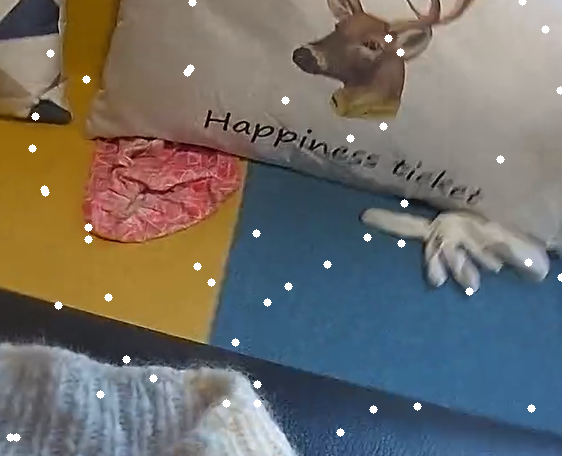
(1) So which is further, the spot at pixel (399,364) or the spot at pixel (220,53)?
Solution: The spot at pixel (220,53).
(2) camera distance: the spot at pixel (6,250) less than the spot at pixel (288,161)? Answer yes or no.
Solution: Yes.
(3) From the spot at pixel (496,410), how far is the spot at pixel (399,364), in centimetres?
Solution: About 8.9 cm.
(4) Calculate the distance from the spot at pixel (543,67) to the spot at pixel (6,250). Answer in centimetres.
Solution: About 50.9 cm.
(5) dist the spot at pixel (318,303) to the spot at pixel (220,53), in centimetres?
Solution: About 23.5 cm.
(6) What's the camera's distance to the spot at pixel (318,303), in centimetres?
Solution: About 41.9 cm.
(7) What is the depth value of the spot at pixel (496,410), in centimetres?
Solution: About 37.8 cm.
